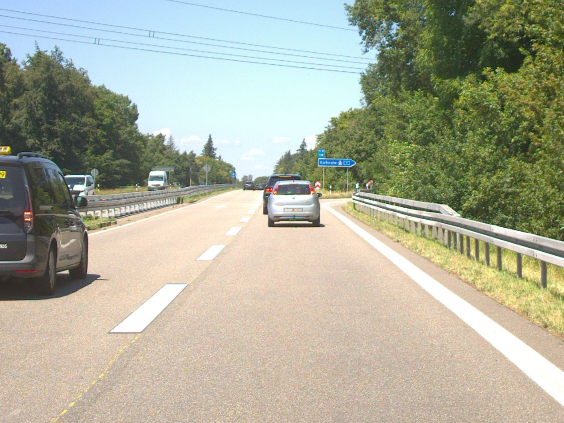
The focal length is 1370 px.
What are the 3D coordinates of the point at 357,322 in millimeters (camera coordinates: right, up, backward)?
(831, -1225, -15122)

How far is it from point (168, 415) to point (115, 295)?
9.97 m

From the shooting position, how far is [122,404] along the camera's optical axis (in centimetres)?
956

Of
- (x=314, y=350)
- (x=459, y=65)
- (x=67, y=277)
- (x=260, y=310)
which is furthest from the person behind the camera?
(x=459, y=65)

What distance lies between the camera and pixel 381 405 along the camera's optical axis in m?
9.59

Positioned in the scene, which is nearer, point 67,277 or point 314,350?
point 314,350

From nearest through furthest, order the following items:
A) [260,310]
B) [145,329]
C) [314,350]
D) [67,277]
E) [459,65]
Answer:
1. [314,350]
2. [145,329]
3. [260,310]
4. [67,277]
5. [459,65]

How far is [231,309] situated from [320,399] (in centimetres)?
704

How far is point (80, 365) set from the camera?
11.6 meters

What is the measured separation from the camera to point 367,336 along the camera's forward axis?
13.9 meters

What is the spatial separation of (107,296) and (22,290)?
3.59m

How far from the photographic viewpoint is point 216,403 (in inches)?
377

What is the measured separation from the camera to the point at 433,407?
946 cm

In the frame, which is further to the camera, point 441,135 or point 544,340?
point 441,135

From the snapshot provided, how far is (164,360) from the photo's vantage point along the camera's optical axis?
11956 millimetres

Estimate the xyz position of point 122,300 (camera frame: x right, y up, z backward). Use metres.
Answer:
(-2.11, -1.17, -18.17)

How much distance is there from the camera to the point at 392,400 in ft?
32.1

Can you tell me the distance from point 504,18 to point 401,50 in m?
30.5

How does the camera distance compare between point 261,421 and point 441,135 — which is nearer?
point 261,421

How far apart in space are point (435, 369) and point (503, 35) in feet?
96.2

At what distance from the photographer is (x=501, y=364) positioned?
11.6 metres

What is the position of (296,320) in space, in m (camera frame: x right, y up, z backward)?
(0.16, -1.23, -15.50)

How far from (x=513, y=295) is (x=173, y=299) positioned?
15.3 feet
